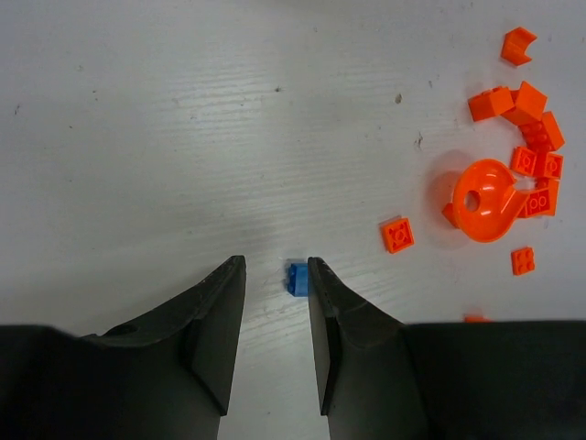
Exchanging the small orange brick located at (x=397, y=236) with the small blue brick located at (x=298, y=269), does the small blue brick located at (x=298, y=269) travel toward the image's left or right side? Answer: right
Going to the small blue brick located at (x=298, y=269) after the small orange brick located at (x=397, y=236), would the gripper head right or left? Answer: left
